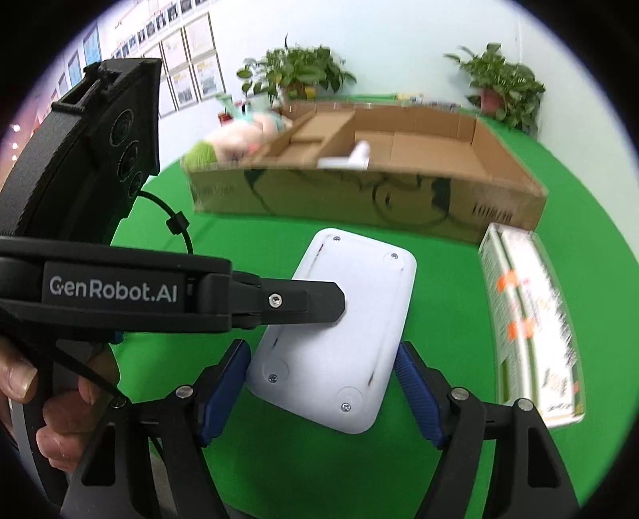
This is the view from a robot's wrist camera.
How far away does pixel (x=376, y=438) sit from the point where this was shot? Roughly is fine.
12 centimeters
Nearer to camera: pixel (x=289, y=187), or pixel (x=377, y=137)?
Pixel (x=289, y=187)
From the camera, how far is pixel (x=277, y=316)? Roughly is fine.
9 centimeters
